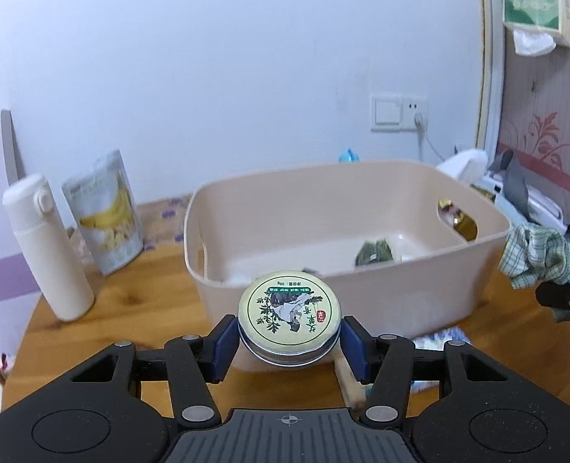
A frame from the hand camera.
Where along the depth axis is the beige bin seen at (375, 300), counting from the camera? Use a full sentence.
The picture puts the beige bin seen at (375, 300) at a depth of 8.3 inches.
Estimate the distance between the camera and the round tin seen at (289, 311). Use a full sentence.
In camera coordinates, the round tin seen at (289, 311) has a depth of 5.6 inches.
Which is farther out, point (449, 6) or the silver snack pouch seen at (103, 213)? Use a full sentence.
Seen from the camera, of point (449, 6) and the silver snack pouch seen at (103, 213) the further one is point (449, 6).
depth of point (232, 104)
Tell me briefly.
The camera's distance to point (232, 104) comes out to 22.8 inches.
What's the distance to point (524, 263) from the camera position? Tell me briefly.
From the lens, point (524, 263) is about 7.1 inches away.
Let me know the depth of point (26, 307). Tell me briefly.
The camera sees point (26, 307) at a depth of 19.5 inches.
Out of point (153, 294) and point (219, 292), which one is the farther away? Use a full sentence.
Comparing how far point (153, 294) and point (219, 292) are from the camera, the farther is point (153, 294).
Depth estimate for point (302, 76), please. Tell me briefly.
Point (302, 76) is at a depth of 23.2 inches.
